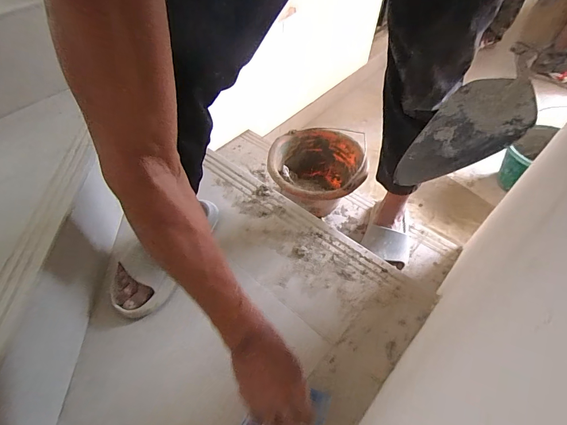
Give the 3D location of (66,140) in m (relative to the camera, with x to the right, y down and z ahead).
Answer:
(-0.570, -0.190, 0.803)

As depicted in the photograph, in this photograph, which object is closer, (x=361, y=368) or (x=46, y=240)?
(x=46, y=240)

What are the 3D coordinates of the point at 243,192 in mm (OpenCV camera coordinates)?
(-95, -46, 758)

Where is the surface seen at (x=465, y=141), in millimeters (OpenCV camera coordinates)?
(174, -69, 341)

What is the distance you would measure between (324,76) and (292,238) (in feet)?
3.235

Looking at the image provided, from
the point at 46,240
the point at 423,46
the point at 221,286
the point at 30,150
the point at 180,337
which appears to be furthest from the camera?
the point at 30,150

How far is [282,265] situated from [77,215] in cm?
37.5

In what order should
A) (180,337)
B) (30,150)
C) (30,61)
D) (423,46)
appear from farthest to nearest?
(30,61) → (30,150) → (180,337) → (423,46)

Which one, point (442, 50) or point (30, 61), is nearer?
point (442, 50)

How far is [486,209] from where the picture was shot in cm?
124.2

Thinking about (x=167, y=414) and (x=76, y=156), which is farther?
(x=76, y=156)

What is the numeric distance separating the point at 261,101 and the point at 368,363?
927 millimetres

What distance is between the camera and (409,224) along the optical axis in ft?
3.082

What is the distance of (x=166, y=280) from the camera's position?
56.8cm

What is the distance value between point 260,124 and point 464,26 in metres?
0.816

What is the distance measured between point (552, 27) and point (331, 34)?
48.07 inches

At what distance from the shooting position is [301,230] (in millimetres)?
695

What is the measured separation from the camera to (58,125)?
779mm

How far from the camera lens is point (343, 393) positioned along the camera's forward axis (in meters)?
0.499

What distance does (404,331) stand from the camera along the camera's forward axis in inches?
22.44

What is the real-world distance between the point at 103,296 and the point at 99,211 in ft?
0.507

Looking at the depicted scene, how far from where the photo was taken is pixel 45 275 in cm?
41.8

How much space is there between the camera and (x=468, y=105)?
355mm
